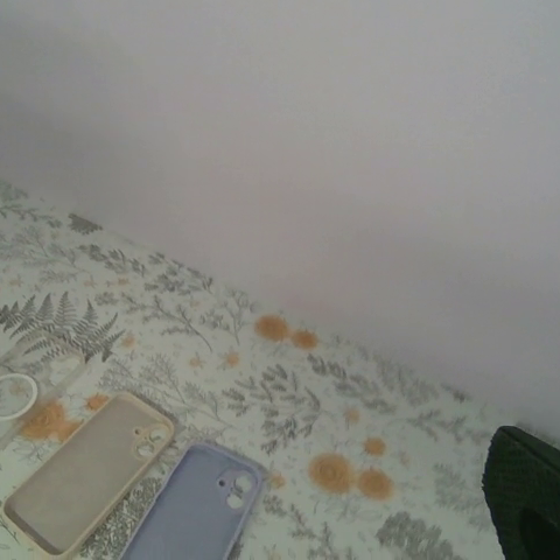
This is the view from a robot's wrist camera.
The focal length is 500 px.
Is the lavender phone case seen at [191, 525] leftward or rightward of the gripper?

left

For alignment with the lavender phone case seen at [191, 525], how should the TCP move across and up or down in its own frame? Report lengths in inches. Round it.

left by 2; down by 11

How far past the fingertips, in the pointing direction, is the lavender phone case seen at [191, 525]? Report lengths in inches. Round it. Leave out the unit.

9

